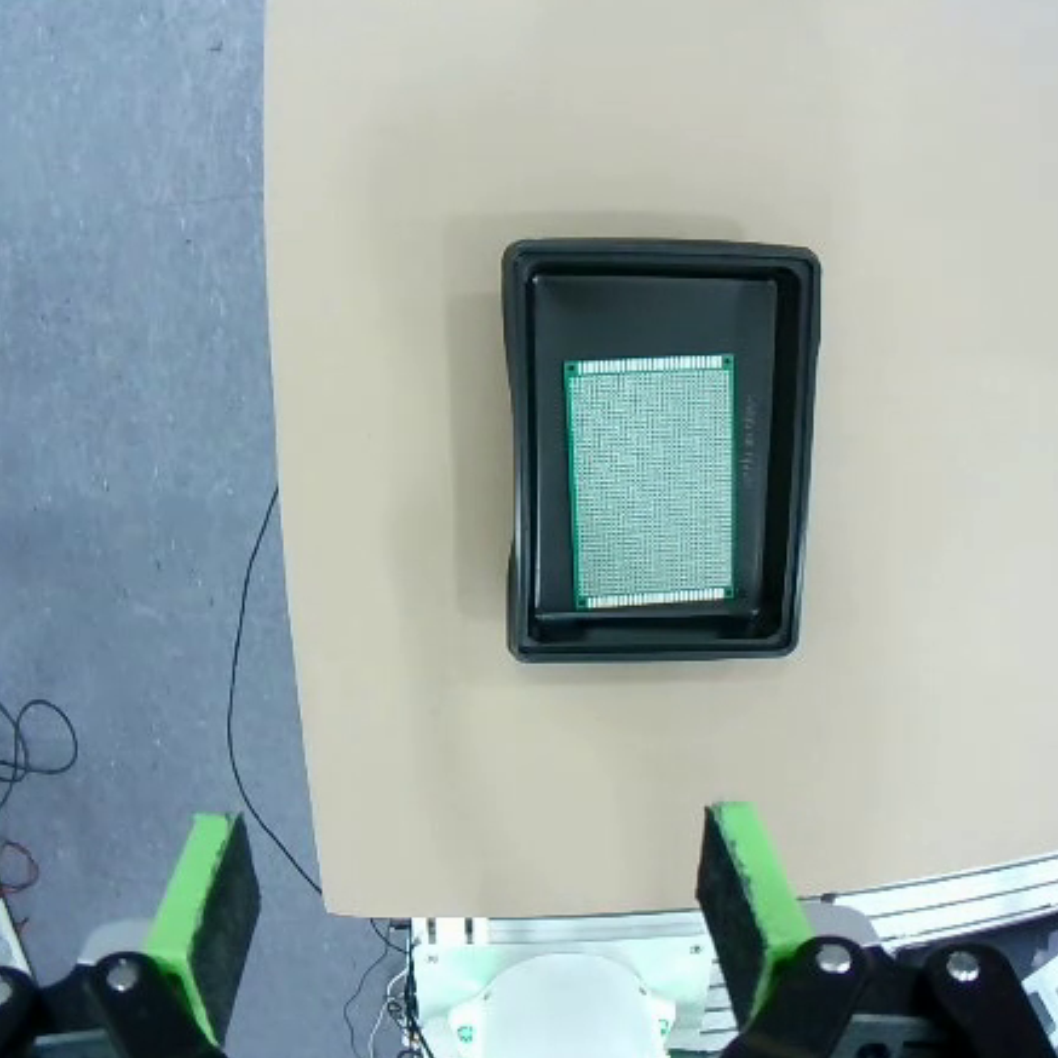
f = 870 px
the green-edged grid at (652,417) est. width ... 8.0cm
the green-edged grid at (652,417) length ... 11.8cm
the shallow black tray at (582,296) max extent ... 18.8cm
the green-edged grid at (652,417) z-depth ... 39.7cm
the shallow black tray at (582,296) depth estimate ... 38.1cm
